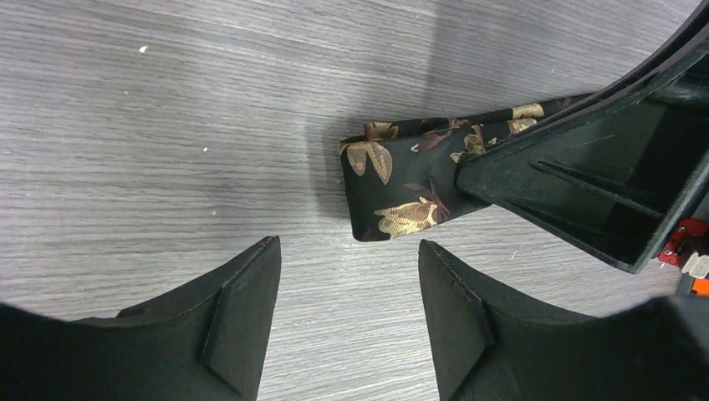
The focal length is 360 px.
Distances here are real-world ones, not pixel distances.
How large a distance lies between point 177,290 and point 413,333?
7.50 inches

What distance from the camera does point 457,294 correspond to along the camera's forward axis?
0.303 feet

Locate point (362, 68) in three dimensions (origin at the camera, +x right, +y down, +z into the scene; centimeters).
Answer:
(0.4, -6.8, 18.4)

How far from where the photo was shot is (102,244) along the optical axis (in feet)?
0.505

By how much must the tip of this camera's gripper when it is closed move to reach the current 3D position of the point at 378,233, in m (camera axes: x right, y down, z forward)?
(0.013, -0.004, 0.018)

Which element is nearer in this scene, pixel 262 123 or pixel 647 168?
pixel 647 168

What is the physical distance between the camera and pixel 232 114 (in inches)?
6.43

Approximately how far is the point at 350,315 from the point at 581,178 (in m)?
0.144

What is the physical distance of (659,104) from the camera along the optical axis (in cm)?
12.0

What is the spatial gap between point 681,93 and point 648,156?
2.4cm

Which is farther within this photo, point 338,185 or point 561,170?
point 338,185

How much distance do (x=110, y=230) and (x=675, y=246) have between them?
22.1 centimetres

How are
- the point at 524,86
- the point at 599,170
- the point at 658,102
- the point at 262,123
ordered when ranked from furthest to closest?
the point at 524,86, the point at 262,123, the point at 599,170, the point at 658,102

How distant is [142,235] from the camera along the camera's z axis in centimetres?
16.0

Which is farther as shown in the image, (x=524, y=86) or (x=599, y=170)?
(x=524, y=86)

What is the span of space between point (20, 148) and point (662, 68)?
0.740 feet

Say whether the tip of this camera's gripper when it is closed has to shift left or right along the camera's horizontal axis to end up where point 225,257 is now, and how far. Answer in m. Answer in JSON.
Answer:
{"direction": "left", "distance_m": 0.061}

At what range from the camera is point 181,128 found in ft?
0.511

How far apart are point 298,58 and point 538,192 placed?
0.408ft

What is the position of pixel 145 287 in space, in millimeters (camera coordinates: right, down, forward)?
(-96, 39, 166)

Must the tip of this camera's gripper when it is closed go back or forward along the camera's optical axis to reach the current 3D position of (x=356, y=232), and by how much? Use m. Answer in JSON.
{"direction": "forward", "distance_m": 0.024}

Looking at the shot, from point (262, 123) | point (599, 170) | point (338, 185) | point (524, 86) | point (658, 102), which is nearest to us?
point (658, 102)

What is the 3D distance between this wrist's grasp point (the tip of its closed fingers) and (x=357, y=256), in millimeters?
64

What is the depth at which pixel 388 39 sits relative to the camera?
186mm

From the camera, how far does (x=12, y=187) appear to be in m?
0.136

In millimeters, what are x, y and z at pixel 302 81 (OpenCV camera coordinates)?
(-25, -58, 173)

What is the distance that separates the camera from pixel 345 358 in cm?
22.7
